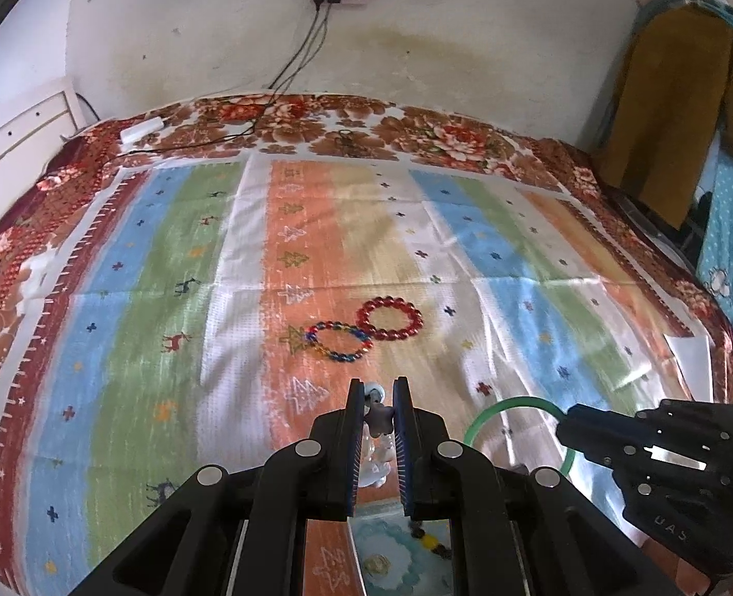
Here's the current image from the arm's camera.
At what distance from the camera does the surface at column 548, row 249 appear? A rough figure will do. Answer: 59 cm.
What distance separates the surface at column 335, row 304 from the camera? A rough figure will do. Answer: 38 cm.
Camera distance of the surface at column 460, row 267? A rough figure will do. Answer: 47 cm.
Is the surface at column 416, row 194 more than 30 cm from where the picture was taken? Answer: Yes.
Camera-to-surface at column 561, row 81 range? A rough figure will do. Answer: 86 cm.
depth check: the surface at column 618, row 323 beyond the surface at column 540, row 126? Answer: No.
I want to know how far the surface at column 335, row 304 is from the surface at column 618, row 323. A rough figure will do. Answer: 51 cm.
